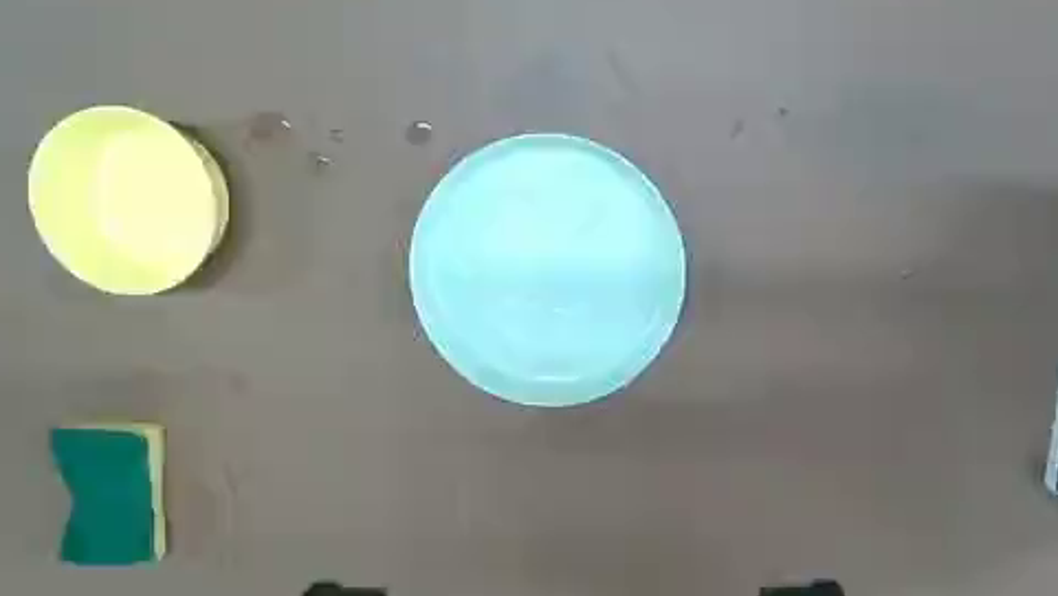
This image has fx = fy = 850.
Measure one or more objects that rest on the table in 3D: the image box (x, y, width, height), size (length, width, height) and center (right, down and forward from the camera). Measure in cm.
1. yellow cup: [29, 106, 200, 189]; [11.5, 11.2, 4.3]; [-25.6, -6.1, 59.5] cm

